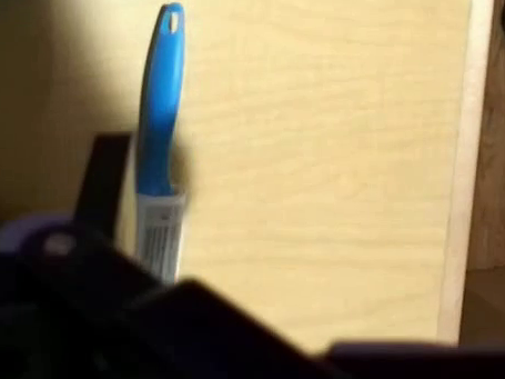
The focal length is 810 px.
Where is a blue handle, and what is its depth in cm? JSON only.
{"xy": [164, 50], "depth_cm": 37.9}
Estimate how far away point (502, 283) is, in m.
1.449
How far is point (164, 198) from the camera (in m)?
0.366
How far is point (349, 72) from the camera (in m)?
0.424
